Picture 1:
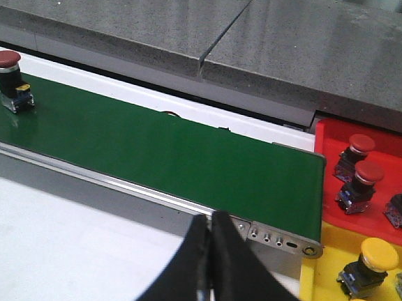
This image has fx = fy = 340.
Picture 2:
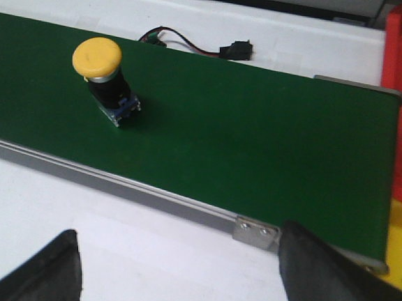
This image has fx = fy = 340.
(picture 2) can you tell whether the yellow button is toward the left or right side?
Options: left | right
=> left
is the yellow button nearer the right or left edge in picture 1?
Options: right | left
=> right
